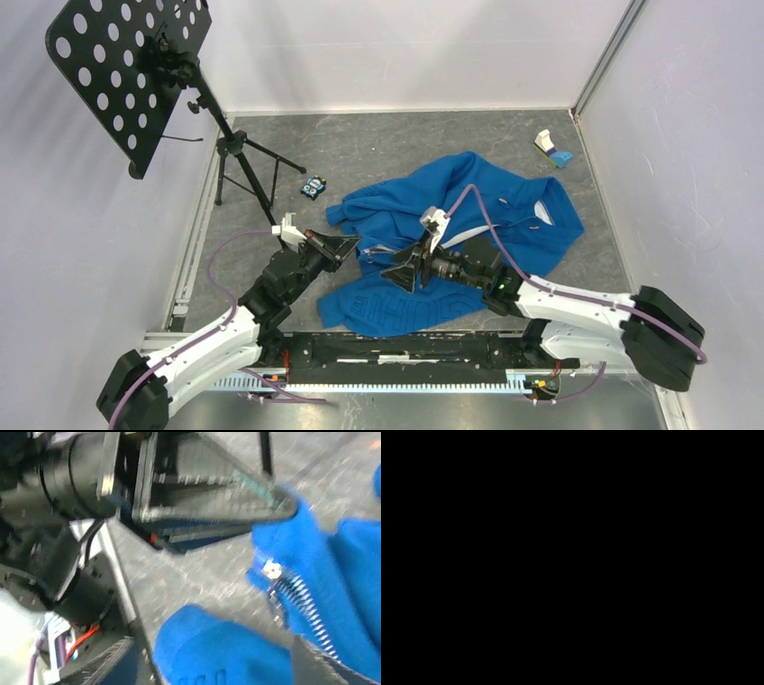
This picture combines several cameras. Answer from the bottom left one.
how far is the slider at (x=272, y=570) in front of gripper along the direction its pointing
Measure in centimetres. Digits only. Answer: 6.3
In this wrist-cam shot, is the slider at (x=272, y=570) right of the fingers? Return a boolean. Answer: true
